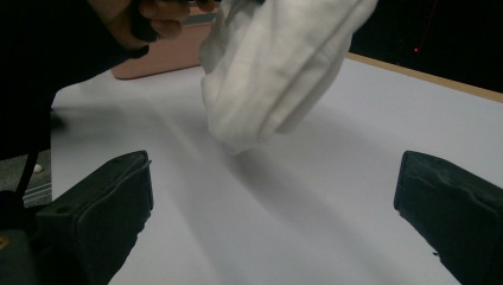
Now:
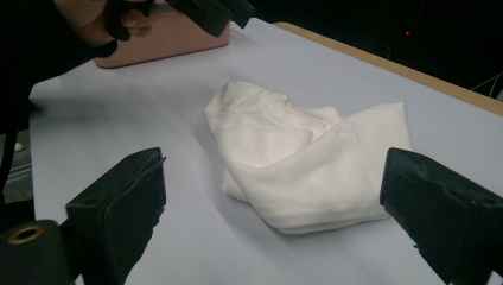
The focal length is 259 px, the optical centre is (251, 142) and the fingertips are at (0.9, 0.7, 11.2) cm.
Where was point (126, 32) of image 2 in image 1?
[151, 31]
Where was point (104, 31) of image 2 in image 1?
[130, 30]
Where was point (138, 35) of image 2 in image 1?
[165, 33]
